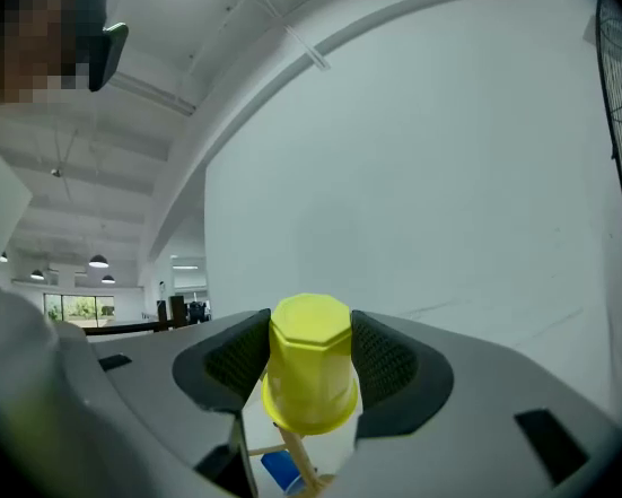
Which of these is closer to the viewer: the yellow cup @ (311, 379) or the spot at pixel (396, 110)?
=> The yellow cup @ (311, 379) is closer to the camera.
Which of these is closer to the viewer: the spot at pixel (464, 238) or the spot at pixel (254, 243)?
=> The spot at pixel (464, 238) is closer to the camera.
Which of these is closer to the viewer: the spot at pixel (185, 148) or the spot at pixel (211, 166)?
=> The spot at pixel (211, 166) is closer to the camera.
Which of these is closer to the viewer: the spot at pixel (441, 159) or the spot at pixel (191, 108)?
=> The spot at pixel (441, 159) is closer to the camera.
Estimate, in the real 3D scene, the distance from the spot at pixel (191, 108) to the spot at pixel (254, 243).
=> That's roughly 2.235 m.
